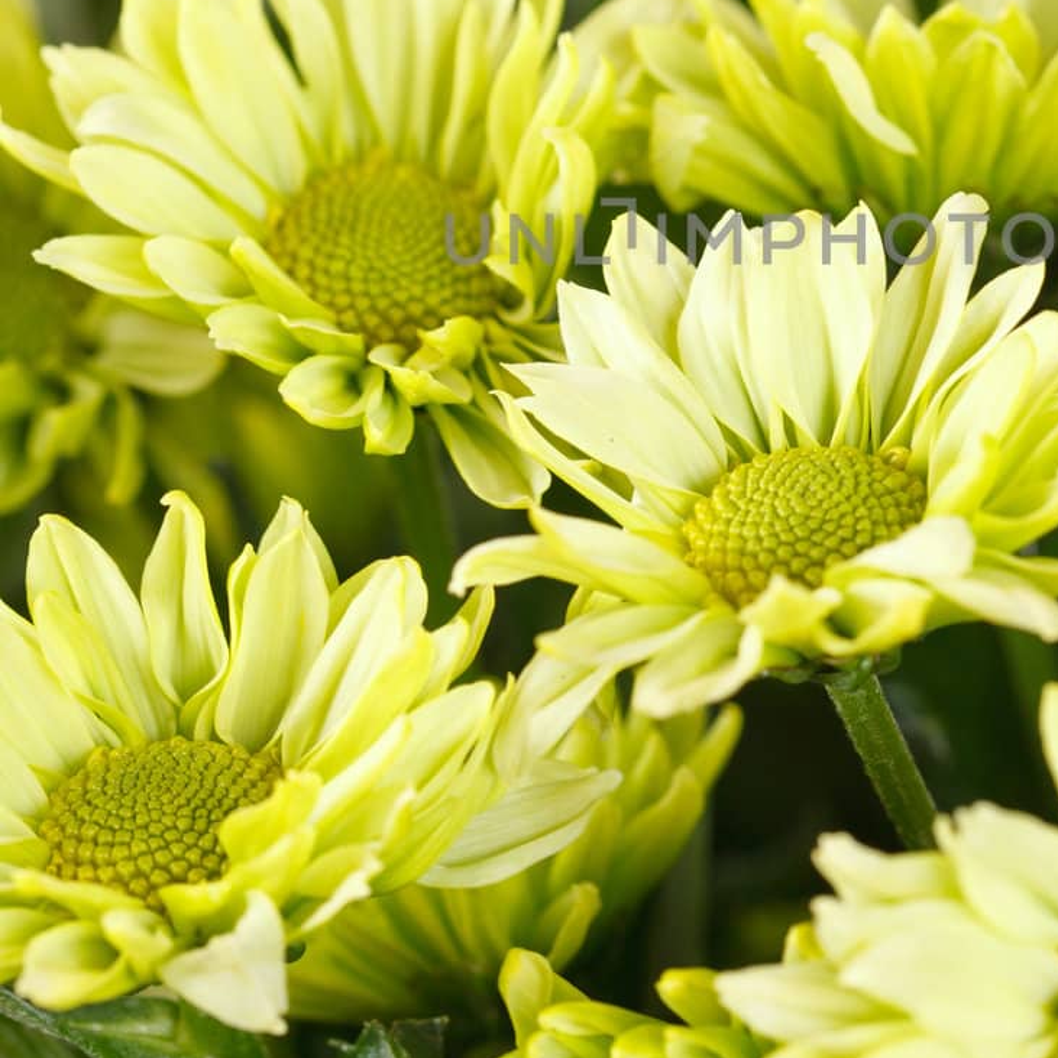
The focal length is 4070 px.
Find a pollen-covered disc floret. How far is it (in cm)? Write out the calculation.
Pixel: (799, 517)
Edges: (686, 555), (919, 478)
Size in the image = sqrt((919 - 686)^2 + (555 - 478)^2) = 245 px
Real size: about 2.0 cm
Depth = focal length * real size / size in the image = 4070 * 2.0 / 245 = 33.2 cm
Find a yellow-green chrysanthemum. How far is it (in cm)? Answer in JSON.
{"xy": [806, 452], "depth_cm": 33.1}
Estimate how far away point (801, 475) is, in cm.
32.8
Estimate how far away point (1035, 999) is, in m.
0.301
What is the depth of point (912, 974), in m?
0.291
